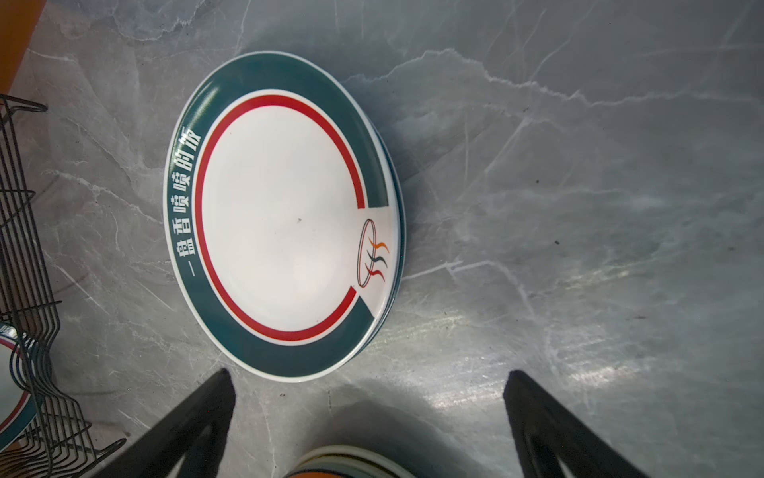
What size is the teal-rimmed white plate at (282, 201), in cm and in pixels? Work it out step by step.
Real size ≈ 17.6 cm
Opposite edges: (243, 56), (322, 374)
Size in pixels = √((322 - 243)² + (374 - 56)²) = 328 px
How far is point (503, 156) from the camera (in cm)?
13.3
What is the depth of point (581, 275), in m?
0.125
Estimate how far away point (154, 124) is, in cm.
24.2
